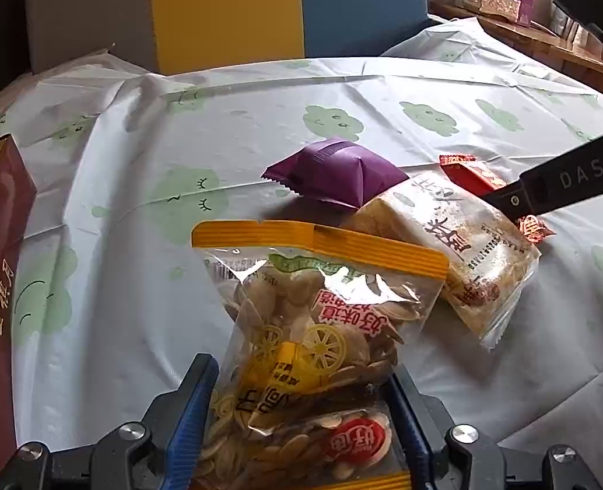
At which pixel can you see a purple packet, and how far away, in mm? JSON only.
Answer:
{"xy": [339, 173], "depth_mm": 166}

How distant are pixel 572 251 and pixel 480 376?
0.380 feet

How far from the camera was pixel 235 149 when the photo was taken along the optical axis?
22.8 cm

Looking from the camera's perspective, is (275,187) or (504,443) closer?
(504,443)

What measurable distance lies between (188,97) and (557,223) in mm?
311

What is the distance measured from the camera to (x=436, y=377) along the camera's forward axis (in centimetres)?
11.7

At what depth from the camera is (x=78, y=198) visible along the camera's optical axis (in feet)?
0.635

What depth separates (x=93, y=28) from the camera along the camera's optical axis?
2.203ft

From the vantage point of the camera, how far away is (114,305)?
0.458 feet

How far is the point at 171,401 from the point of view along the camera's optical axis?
0.273 feet

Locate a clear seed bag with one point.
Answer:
[316,328]

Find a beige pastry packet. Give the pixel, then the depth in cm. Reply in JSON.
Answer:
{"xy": [456, 246], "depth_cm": 13.7}

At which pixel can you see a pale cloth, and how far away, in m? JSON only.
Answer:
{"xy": [129, 153], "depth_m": 0.238}

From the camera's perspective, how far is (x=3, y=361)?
0.105m

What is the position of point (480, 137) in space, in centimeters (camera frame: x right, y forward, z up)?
(14.8, 26.2, 9.0)

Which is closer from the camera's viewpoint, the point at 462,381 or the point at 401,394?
the point at 401,394

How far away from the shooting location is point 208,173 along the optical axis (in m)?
0.207

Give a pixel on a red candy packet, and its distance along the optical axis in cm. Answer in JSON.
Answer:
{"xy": [473, 173], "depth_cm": 18.9}

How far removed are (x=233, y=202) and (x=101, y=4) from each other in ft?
2.875

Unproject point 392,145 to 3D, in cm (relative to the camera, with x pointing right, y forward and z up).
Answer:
(6.3, 23.9, 7.0)

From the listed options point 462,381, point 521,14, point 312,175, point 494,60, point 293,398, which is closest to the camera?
point 293,398

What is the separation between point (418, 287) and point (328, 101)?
0.781 ft
